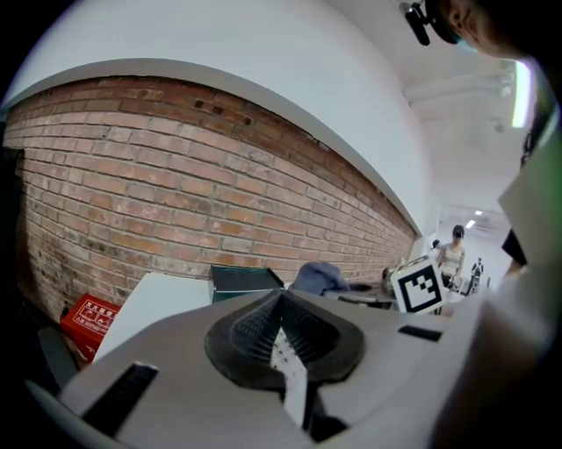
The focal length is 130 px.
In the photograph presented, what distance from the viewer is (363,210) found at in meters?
0.805

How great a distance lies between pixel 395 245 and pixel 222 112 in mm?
1903

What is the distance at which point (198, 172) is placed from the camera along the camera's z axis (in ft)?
1.269

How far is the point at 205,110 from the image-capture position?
34.5 centimetres

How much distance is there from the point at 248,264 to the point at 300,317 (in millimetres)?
476

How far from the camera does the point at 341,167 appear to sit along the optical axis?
65.2 cm

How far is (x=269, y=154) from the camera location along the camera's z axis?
480mm

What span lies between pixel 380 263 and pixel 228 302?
59.76 inches

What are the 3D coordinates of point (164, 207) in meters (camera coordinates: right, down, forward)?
(-0.386, -0.058, 0.357)

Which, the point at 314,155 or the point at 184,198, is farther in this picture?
the point at 314,155

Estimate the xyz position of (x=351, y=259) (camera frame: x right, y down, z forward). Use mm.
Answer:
(494, 241, 842)

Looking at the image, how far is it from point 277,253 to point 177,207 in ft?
1.395

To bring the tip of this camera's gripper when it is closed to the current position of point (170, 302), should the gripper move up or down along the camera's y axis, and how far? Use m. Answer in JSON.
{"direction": "down", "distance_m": 0.175}

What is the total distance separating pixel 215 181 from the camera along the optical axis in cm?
41.9

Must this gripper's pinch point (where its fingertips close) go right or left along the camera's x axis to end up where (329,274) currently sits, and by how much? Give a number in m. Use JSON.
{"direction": "right", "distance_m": 0.076}

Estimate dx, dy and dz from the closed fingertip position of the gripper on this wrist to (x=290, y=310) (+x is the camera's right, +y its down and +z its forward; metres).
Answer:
(-0.001, 0.013, -0.019)

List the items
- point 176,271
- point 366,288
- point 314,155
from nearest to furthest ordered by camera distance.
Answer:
point 366,288 → point 176,271 → point 314,155

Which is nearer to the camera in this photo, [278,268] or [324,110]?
[324,110]

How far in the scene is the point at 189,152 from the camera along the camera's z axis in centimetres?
36.0

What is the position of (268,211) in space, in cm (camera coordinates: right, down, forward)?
(-4.9, -5.1, 52.1)

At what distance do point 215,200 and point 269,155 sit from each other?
26.4 cm

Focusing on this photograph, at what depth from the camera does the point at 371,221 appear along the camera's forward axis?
0.884 metres

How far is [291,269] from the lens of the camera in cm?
62.4

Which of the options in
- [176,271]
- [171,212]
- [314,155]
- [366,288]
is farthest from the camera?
[314,155]

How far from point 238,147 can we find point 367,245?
106.1cm

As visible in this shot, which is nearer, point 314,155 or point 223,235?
point 223,235

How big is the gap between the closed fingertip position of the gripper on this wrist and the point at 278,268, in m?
0.504
